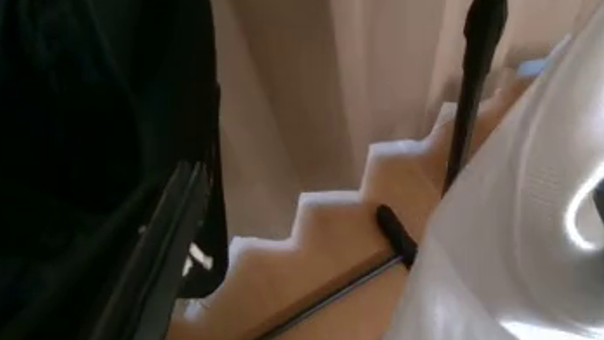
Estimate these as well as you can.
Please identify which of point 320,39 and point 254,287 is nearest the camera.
point 320,39

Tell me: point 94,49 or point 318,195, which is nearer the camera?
point 94,49

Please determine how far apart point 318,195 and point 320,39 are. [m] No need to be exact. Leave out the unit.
0.5

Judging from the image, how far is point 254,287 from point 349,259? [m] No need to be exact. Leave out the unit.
0.2

